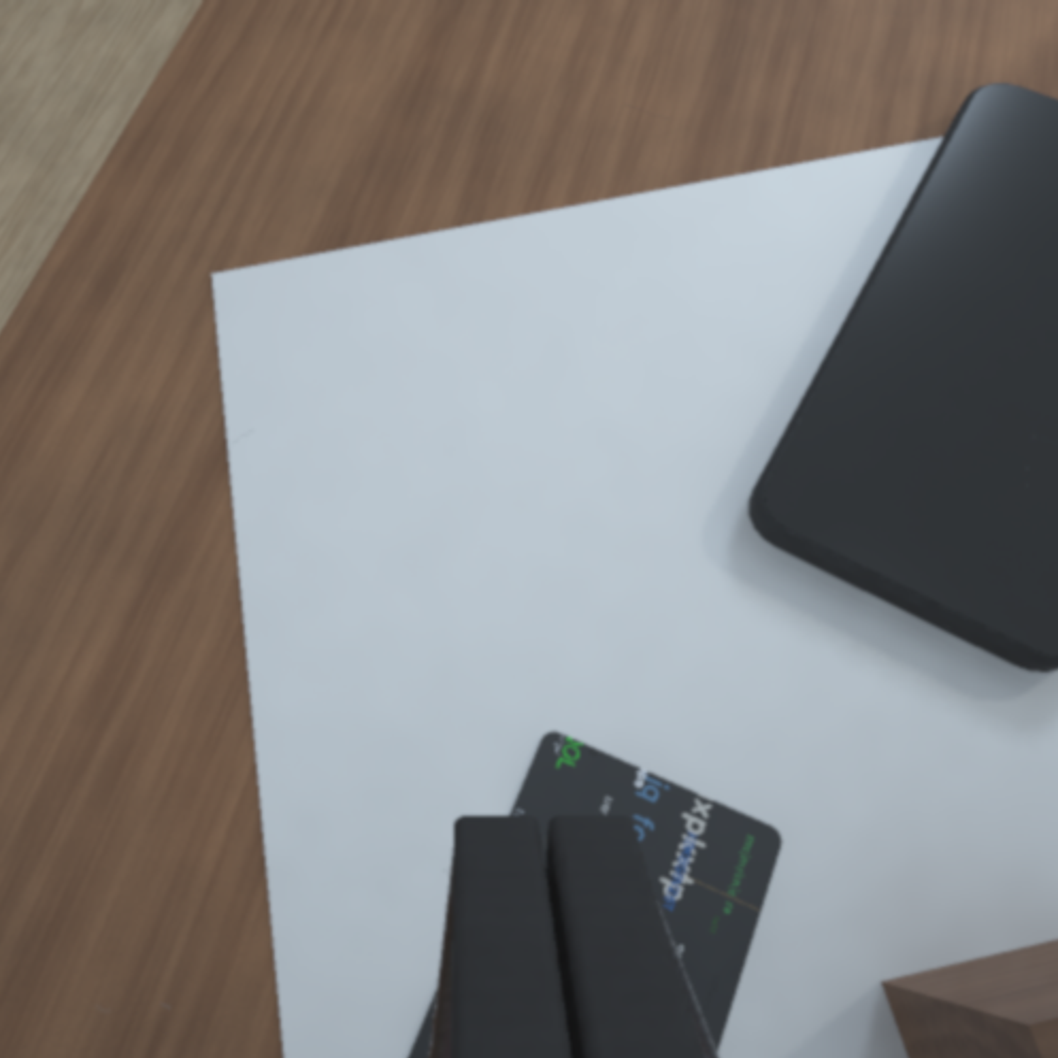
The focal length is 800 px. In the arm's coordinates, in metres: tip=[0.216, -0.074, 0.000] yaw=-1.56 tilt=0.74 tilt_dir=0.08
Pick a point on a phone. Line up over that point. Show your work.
Phone: at (1010, 377)
Going straight down, the gripper lands at: (527, 865)
Gap right in the picture: about 0.120 m
Gap up in the picture: about 0.111 m
Picture right, in the arm's axes = (cos(yaw), sin(yaw)) = (cos(-1.56), sin(-1.56)) = (0.011, -1.000)
Picture up, in the arm's axes = (-sin(yaw), cos(yaw)) = (1.000, 0.011)
Move = gap right * picture right + gap up * picture up = 0.120 * (0.011, -1.000) + 0.111 * (1.000, 0.011) = (0.112, -0.119) m
Goal = tip + move = (0.216, -0.074) + (0.112, -0.119) = (0.328, -0.193) m
Distance to move = sqrt(0.112^2 + (-0.119)^2) = 0.163 m
Lined up to begin with (within 0.02 m)? 0.163 >= 0.02, so no
